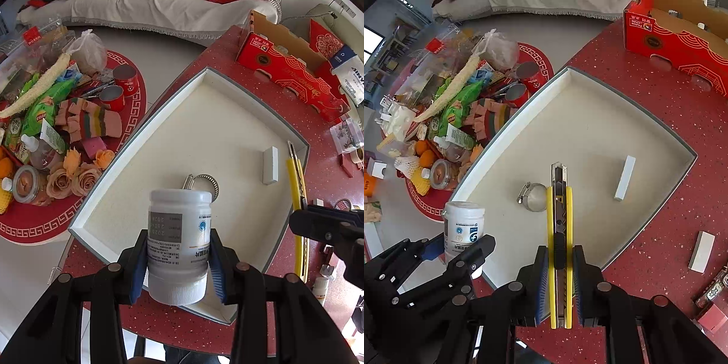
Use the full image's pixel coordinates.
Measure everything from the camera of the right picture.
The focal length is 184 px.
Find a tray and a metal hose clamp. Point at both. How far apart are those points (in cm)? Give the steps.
Tray: at (526, 110), depth ≈ 22.5 cm
Metal hose clamp: at (533, 195), depth ≈ 22.5 cm
Gap in the image plane ≈ 11.7 cm
Depth gap = 22.5 − 22.5 = 0.0 cm
Total distance = √(gap in the image plane² + depth gap²) = √(11.7² + 0.0²) = 11.7 cm
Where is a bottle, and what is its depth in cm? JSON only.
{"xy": [463, 227], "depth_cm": 13.9}
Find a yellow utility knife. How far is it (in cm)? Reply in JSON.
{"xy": [559, 227], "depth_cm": 11.8}
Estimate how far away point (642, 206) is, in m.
0.203
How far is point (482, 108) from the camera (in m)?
0.410
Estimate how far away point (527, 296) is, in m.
0.073
